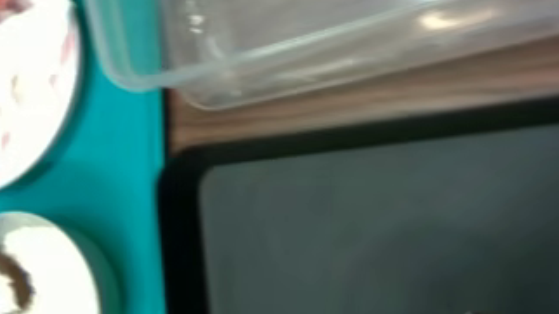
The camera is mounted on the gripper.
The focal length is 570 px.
Depth to pixel [280, 233], please. [millimeters] Format: JSON
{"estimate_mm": 331}

Range to pixel [21, 98]? [millimeters] Format: JSON
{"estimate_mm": 381}

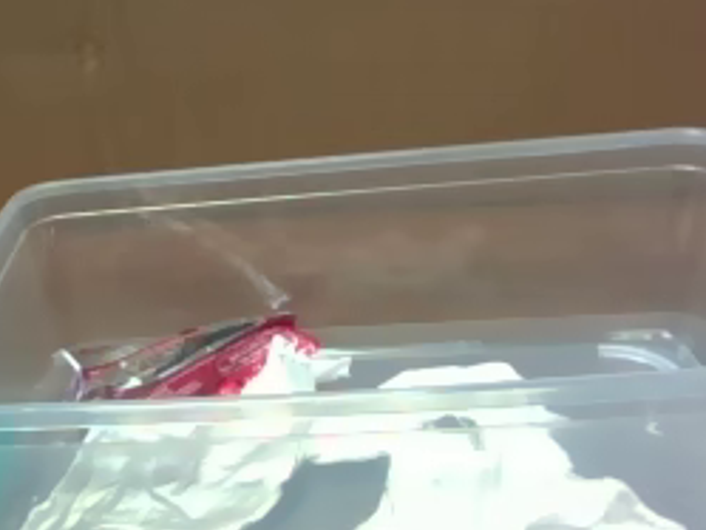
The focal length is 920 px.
Depth to pixel [574, 327], please. [millimeters] Format: JSON
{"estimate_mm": 477}

Range to pixel [579, 505]? [millimeters] Format: JSON
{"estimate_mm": 340}

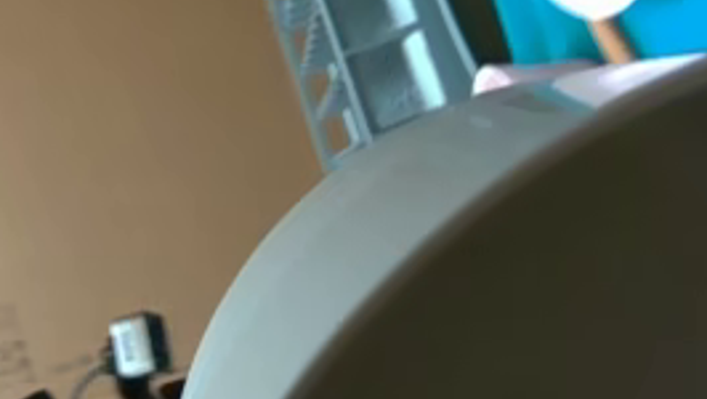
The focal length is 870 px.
Depth to pixel [562, 293], please. [millimeters] Format: JSON
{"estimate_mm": 138}

Range to pixel [51, 317]? [millimeters] Format: JSON
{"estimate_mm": 1189}

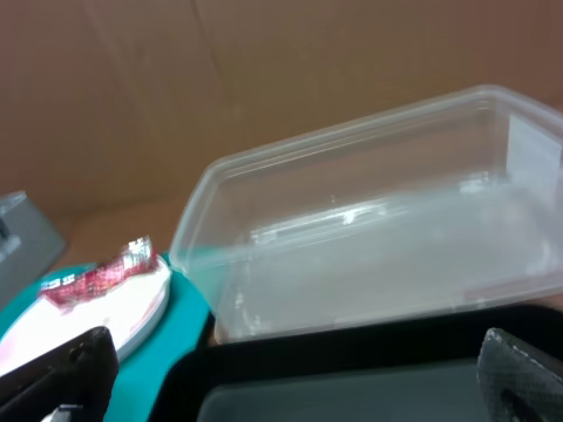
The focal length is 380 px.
Depth to pixel [39, 301], please. [millimeters] Format: JSON
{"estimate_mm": 461}

Range to pixel [300, 264]? [millimeters] Format: JSON
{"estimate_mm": 281}

